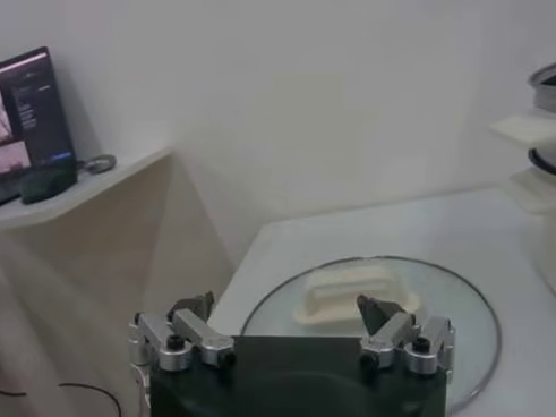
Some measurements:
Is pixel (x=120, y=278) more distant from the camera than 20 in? yes
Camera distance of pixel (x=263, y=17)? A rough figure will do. 26 in
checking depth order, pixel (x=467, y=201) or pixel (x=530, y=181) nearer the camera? pixel (x=530, y=181)
